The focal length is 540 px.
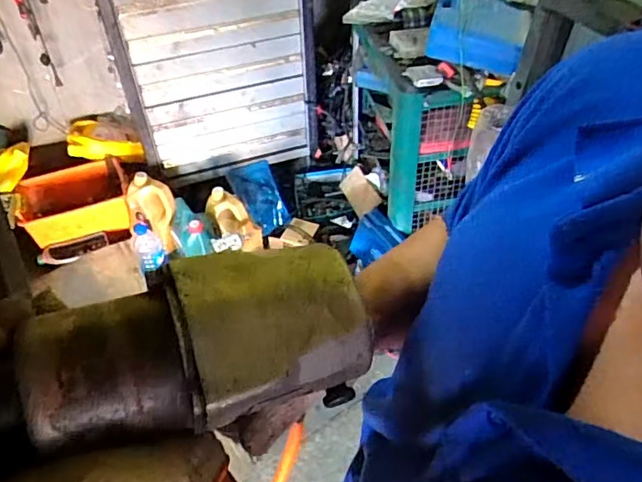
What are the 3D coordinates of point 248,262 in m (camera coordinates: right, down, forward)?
(-0.032, 0.010, 0.237)

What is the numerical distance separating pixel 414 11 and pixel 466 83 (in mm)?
393

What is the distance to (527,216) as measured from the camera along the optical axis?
28.0cm

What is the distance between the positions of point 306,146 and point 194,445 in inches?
85.80

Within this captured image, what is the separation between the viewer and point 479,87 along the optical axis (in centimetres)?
149.6

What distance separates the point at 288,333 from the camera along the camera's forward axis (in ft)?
0.73

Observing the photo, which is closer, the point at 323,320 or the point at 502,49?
the point at 323,320

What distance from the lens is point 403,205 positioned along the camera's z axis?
5.899 feet

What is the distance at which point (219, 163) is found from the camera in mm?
2179

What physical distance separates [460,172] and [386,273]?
1.43 meters

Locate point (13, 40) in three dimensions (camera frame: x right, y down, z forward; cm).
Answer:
(-107.6, -70.1, 188.3)

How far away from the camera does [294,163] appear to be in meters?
2.36

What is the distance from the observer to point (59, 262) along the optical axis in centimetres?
200.3

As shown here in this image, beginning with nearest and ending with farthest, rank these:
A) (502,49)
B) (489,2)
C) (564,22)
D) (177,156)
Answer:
(564,22) → (502,49) → (489,2) → (177,156)

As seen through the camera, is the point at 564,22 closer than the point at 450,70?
Yes

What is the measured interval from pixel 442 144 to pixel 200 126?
0.93 m

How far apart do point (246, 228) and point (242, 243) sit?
5.9 centimetres

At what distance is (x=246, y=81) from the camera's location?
6.705ft

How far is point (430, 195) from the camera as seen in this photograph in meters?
1.79

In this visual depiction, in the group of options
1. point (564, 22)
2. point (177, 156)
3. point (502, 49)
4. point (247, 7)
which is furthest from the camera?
point (177, 156)

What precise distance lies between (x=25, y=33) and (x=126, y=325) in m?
2.06

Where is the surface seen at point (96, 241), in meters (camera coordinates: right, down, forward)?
(-0.874, 0.002, 2.097)

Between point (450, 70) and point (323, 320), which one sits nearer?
point (323, 320)
